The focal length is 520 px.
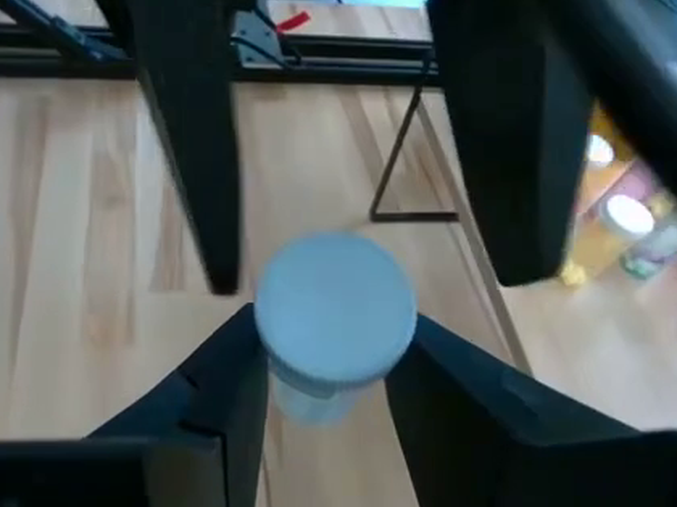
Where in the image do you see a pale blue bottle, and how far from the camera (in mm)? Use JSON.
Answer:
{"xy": [329, 313], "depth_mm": 85}

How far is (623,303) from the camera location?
0.343m

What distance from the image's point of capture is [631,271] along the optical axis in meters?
0.358

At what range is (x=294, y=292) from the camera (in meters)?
0.085

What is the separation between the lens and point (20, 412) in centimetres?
35.2

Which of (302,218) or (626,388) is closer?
(626,388)

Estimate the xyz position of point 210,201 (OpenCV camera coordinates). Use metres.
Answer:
(-0.018, -0.007, 0.072)

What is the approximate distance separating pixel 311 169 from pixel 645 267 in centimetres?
31.4

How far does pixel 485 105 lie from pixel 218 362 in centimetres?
6.1

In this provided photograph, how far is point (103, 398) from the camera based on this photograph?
0.371m

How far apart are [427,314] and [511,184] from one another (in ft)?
1.330

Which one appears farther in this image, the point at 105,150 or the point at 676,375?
the point at 105,150

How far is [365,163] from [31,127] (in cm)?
34.8

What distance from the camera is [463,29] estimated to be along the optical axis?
0.099 m

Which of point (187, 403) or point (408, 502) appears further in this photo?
point (408, 502)

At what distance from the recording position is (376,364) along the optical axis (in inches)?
3.24

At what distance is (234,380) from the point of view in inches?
2.82

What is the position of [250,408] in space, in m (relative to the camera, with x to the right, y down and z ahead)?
(-0.013, 0.023, 0.079)
